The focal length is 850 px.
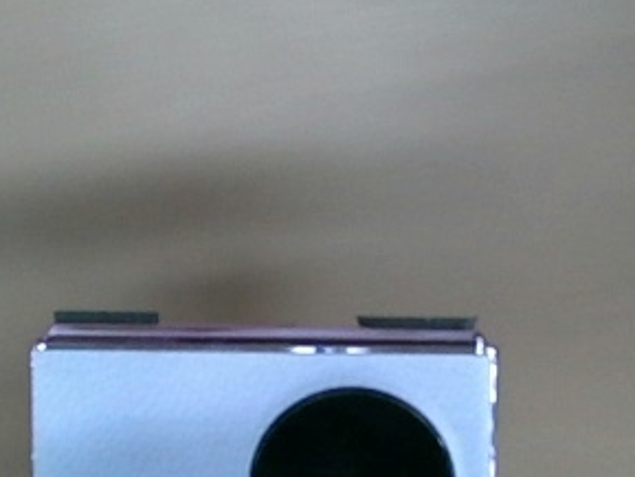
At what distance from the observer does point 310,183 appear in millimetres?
312

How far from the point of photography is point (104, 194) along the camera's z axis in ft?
1.004

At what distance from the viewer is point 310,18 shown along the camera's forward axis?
302mm

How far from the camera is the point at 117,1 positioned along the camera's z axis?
295 millimetres

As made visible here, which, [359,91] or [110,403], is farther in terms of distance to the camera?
[359,91]

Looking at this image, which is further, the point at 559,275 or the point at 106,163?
the point at 559,275

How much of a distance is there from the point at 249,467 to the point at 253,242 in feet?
0.607

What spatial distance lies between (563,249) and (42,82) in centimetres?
20.1

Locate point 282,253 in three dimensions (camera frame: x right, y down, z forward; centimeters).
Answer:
(-1.3, 0.6, 31.5)

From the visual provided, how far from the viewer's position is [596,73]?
0.313m

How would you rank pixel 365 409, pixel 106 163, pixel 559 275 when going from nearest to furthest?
pixel 365 409, pixel 106 163, pixel 559 275

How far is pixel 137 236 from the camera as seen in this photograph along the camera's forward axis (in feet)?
1.015

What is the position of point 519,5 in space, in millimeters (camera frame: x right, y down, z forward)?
(74, -85, 307)

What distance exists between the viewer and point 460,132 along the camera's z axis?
313 millimetres

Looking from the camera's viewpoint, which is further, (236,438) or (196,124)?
(196,124)

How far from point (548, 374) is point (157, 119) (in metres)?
0.178

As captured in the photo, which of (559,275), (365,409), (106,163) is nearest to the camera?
(365,409)

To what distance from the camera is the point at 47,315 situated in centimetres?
31.2

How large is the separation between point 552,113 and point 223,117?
0.122 meters

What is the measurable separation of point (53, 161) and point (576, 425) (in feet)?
0.732

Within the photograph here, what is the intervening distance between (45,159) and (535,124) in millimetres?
179

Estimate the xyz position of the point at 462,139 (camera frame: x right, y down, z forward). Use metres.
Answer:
(0.054, -0.037, 0.313)

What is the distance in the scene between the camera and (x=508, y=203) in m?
0.319
